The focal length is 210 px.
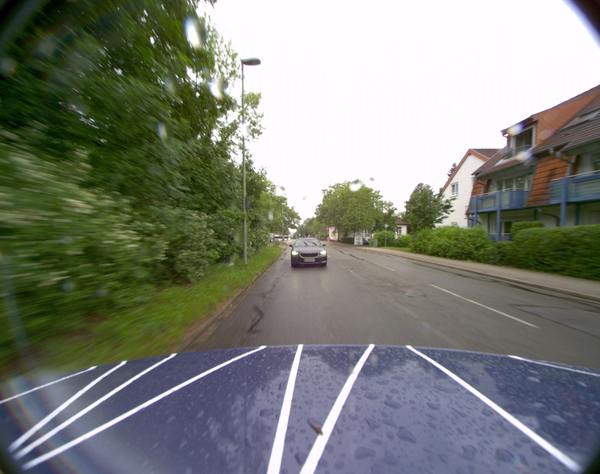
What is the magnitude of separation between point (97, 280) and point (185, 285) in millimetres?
2559

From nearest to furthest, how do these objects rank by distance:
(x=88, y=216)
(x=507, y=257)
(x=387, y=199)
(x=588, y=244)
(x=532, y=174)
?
(x=88, y=216) < (x=588, y=244) < (x=507, y=257) < (x=532, y=174) < (x=387, y=199)

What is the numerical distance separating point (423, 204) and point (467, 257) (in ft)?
26.4

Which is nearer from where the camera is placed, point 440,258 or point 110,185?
point 110,185

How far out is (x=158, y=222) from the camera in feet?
15.9

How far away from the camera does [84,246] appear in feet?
7.92

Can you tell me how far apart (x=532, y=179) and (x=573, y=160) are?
2.55 metres

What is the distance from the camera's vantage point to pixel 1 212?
2128 millimetres

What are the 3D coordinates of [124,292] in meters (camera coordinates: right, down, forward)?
(-3.17, 0.94, 3.77)

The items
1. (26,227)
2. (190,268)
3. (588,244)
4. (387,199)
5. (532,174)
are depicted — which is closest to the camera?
(26,227)

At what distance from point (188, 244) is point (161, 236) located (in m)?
1.28

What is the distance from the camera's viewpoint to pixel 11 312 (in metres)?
1.94

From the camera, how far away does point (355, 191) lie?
41.2 meters

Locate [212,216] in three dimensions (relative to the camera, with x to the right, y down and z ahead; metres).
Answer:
(-3.67, -0.96, 8.74)

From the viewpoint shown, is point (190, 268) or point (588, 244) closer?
point (190, 268)

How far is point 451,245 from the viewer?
45.3 feet

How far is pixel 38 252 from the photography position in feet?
7.10

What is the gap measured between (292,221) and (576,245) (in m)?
53.0

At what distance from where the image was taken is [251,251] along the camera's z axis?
40.4 feet

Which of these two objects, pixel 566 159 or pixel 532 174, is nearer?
pixel 566 159

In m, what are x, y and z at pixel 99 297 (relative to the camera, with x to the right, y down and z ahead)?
(-3.19, 0.92, 3.34)

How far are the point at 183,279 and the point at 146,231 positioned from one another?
1.45 metres

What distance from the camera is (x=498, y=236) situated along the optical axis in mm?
13197
